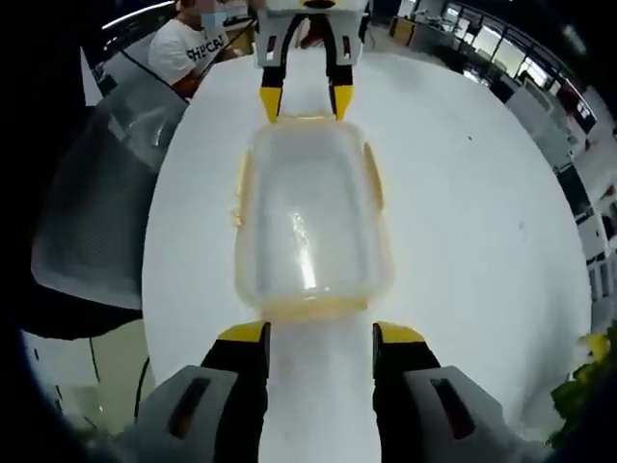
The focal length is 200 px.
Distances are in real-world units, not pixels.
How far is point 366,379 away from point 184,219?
0.916 feet

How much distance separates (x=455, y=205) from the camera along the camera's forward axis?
9.34 inches

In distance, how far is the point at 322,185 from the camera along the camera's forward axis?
241 mm

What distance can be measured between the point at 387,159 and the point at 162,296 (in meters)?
0.344

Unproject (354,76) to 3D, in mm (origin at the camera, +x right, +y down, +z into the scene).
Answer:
(91, -372, 369)

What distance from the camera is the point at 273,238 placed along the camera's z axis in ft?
0.704

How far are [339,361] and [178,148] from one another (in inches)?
15.47

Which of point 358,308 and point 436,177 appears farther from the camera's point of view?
point 436,177

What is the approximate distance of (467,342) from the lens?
0.549ft

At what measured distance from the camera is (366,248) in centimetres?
21.2

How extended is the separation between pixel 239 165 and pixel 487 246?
0.367 meters

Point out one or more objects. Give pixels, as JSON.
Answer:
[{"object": "chair", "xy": [96, 203]}, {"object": "seated person", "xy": [198, 43]}]

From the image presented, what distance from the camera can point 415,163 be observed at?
10.32 inches

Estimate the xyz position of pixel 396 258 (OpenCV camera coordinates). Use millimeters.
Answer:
(88, 25, 208)

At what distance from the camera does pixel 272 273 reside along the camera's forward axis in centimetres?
20.1

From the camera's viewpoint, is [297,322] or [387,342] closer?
[387,342]

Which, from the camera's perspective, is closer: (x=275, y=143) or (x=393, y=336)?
(x=393, y=336)

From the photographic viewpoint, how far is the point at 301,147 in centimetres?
26.5
